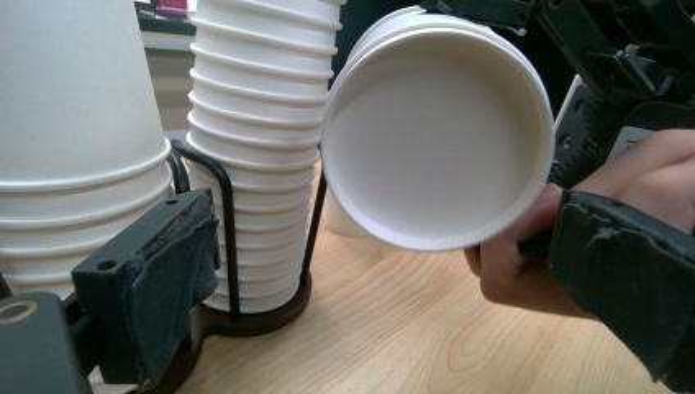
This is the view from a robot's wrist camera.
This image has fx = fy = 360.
Question: I'd like to know which is nearer the camera: pixel [149, 54] or pixel [227, 220].
Answer: pixel [227, 220]

Question: I'd like to know which is nearer the camera: pixel [490, 102] or pixel [104, 322].
Answer: pixel [104, 322]

Question: I'd like to know which is nearer the camera: pixel [230, 140] or pixel [636, 332].
Answer: pixel [636, 332]

Question: Looking at this photo, what's the depth of pixel [36, 143]? [millimeters] A rough figure will do. Leave out the unit.
Answer: 127

